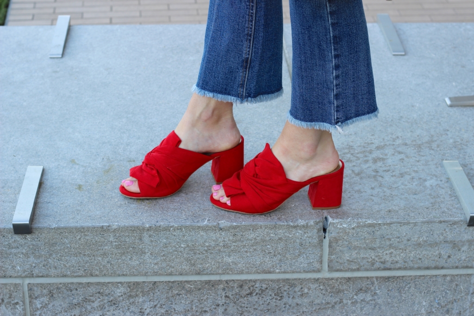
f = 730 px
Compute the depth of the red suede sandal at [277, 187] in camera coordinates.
4.1 feet
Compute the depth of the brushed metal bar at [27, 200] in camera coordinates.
4.2 feet
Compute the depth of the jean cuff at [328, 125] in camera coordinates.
3.8 feet
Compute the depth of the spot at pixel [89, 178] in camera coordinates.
4.5 feet
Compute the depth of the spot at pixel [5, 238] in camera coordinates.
4.1 feet
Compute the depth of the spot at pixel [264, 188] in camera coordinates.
4.1 feet
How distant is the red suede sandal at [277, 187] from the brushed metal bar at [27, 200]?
1.5 feet
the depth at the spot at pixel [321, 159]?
4.1 feet
